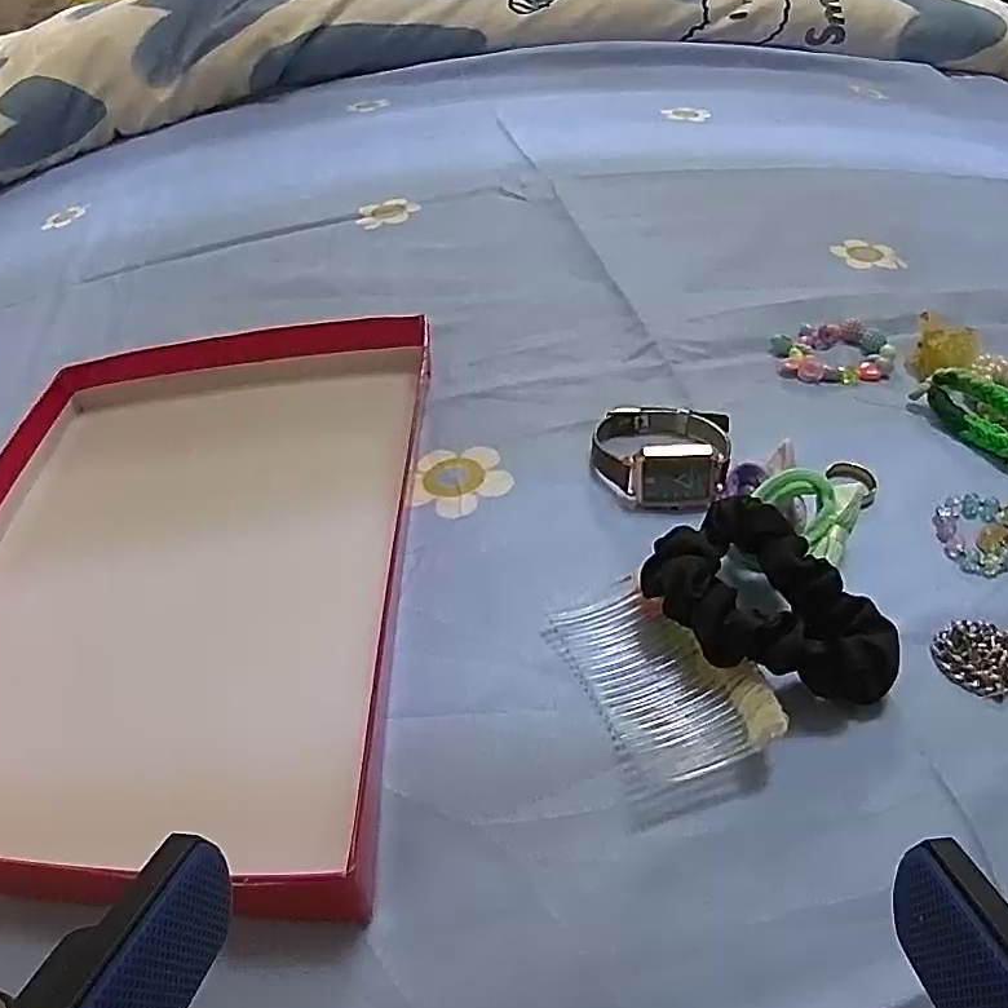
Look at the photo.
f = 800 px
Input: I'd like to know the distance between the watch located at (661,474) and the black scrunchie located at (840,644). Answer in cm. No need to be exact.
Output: Measured in 3D, the distance from the watch located at (661,474) to the black scrunchie located at (840,644) is 10 centimetres.
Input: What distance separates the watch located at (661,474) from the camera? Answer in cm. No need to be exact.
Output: The watch located at (661,474) sits 30 centimetres from the camera.
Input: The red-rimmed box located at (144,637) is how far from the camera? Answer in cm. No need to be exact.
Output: The distance between the lens and the red-rimmed box located at (144,637) is 27 centimetres.
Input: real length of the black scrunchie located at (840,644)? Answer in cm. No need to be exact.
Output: The real-world length of the black scrunchie located at (840,644) comes to approximately 8 centimetres.
